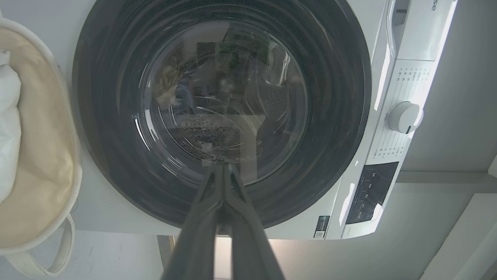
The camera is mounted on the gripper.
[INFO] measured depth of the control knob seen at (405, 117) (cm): 40.9
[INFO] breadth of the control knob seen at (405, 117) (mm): 53
